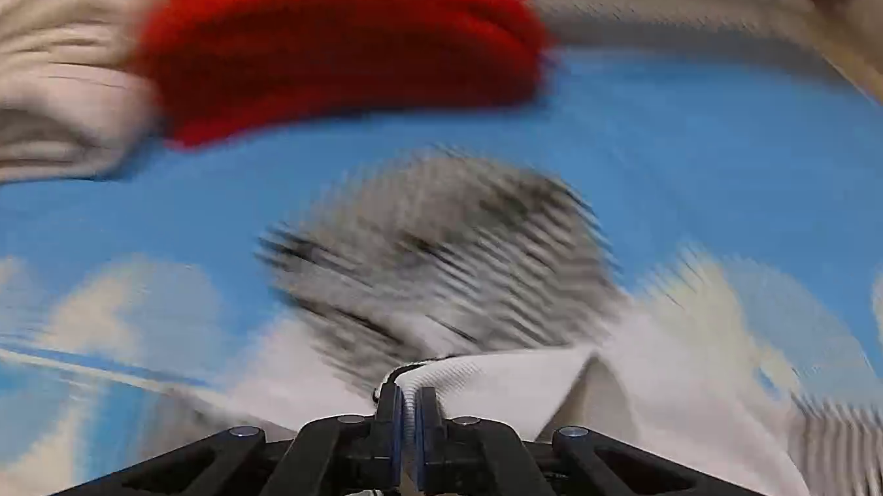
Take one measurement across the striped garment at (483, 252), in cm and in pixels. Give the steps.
True span ≈ 28.7 cm
Edge pixels: (284, 302), (596, 225)
Span in the image = sqrt((596 - 284)^2 + (302 - 225)^2) = 321 px
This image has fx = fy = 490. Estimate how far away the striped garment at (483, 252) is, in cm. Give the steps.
Distance = focal length * true span / span in the image = 490 * 28.7 / 321 = 43.8 cm
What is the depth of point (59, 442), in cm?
34.4
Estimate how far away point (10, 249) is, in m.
0.575
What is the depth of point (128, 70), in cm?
62.9
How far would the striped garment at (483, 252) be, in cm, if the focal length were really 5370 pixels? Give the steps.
Distance = focal length * true span / span in the image = 5370 * 28.7 / 321 = 480.1 cm
